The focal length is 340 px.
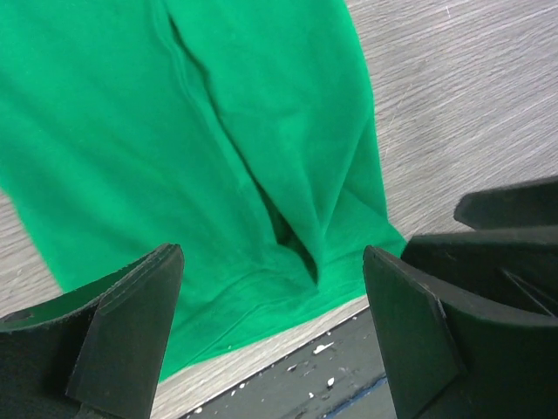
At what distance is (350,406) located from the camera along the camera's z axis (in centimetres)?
25.2

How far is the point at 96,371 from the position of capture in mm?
78

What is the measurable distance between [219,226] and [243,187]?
1.03 inches

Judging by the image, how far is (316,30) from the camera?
0.687 feet

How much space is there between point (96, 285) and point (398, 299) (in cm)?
9.0

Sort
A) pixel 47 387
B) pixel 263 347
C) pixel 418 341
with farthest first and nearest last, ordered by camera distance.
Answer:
1. pixel 263 347
2. pixel 418 341
3. pixel 47 387

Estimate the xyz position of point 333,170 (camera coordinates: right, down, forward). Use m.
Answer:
(0.033, -0.025, 0.213)

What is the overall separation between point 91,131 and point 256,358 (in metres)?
0.170

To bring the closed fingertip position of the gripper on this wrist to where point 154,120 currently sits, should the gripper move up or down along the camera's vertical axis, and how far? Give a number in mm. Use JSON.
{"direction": "up", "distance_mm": 67}

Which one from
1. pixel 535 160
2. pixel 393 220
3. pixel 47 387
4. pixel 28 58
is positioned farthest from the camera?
pixel 535 160

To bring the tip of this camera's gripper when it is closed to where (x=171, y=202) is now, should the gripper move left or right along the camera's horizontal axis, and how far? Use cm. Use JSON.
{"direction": "left", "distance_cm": 5.7}

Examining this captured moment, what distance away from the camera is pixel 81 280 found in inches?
6.95

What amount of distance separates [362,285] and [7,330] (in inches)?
8.54

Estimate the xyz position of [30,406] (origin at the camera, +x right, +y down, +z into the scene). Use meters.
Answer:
(-0.045, 0.036, 0.062)

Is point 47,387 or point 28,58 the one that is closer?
point 47,387

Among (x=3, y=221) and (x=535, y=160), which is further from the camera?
(x=535, y=160)

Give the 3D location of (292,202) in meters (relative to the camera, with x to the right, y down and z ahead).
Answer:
(0.007, -0.005, 0.202)

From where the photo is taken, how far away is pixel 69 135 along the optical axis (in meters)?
0.171

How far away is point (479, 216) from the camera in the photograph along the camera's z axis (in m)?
0.158

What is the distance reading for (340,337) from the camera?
0.248 m

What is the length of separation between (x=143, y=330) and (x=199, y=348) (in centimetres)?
10.5

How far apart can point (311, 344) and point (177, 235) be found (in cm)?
12.3

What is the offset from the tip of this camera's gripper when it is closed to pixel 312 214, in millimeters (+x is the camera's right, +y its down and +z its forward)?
(23, -16, 56)

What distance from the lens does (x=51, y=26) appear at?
0.167m

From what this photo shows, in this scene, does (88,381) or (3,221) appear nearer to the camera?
(88,381)

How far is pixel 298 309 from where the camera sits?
0.743ft

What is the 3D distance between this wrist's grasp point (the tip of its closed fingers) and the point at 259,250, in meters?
0.047
